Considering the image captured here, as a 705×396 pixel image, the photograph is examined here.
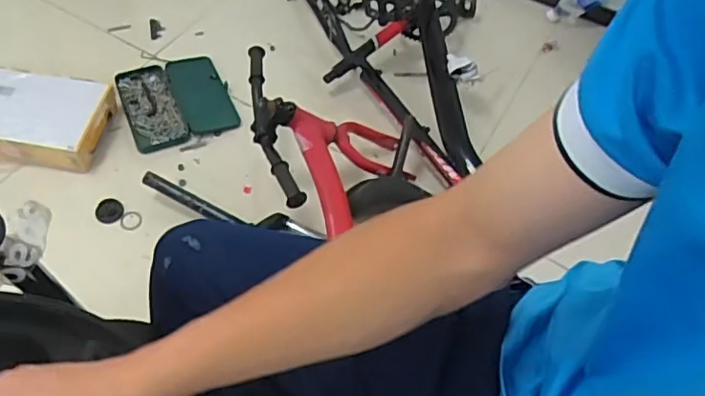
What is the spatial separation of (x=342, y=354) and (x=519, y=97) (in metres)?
1.189

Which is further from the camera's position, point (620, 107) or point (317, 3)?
point (317, 3)

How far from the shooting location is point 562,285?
1.734 ft

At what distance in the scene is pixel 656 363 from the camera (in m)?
0.330

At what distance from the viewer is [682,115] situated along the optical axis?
0.277m

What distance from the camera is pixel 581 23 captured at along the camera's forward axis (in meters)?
1.615

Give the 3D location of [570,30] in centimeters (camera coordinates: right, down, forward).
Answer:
(56.3, -44.7, 161.0)

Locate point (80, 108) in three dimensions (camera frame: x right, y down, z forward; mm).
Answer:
(-608, -198, 1218)

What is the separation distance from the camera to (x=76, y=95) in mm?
1195

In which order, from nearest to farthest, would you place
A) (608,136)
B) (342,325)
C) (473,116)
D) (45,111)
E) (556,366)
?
(608,136) < (342,325) < (556,366) < (45,111) < (473,116)

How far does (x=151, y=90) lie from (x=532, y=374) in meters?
1.103

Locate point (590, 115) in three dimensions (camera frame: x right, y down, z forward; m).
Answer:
(0.116, -0.043, 0.311)

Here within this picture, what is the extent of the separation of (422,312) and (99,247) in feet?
2.810

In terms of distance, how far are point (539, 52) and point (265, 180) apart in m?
0.830

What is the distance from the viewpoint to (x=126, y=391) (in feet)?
1.150

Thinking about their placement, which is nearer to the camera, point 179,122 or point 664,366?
point 664,366

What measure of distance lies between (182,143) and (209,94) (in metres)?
0.162

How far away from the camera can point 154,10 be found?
1.471m

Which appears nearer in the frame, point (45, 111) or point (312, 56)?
point (45, 111)

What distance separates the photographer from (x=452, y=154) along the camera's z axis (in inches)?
51.91

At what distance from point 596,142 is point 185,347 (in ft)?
0.862

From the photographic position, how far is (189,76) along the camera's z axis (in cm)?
137.1

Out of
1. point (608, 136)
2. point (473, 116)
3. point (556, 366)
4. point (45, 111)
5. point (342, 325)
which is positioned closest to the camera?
point (608, 136)
